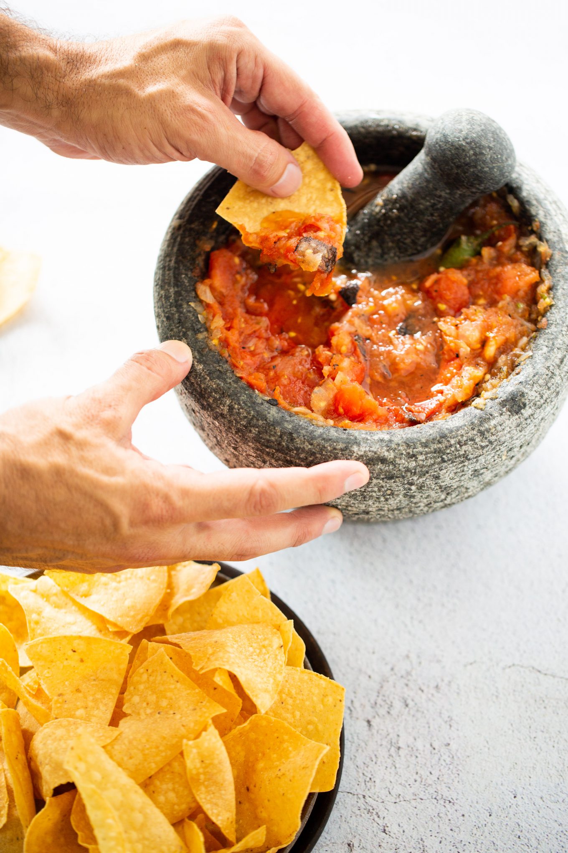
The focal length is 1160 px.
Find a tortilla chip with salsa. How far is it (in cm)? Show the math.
Location: (294, 221)
Edges: (236, 183), (341, 253)
Size in the image = sqrt((341 - 236)^2 + (253 - 183)^2) = 126 px
Real size ≈ 5.5 cm
Depth = focal length * real size / size in the image = 1160 * 5.5 / 126 = 50.6 cm
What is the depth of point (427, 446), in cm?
47.8
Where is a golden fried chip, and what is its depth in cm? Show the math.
Location: (300, 200)
Edges: (218, 212), (339, 185)
Size in the image = sqrt((339 - 218)^2 + (212 - 185)^2) = 124 px
Real size ≈ 5.4 cm
Depth = focal length * real size / size in the image = 1160 * 5.4 / 124 = 50.5 cm
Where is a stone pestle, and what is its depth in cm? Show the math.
Location: (430, 191)
Edges: (350, 300), (498, 124)
Size in the image = sqrt((498 - 350)^2 + (300 - 124)^2) = 230 px
Real size ≈ 10.3 cm
Depth = focal length * real size / size in the image = 1160 * 10.3 / 230 = 51.9 cm
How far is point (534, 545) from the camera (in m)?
0.61
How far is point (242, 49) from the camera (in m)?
0.50
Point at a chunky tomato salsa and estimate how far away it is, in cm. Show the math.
Location: (383, 324)
Edges: (217, 347), (549, 301)
Size in the image = sqrt((549 - 217)^2 + (347 - 301)^2) = 335 px
Real size ≈ 14.9 cm
Depth = focal length * real size / size in the image = 1160 * 14.9 / 335 = 51.6 cm
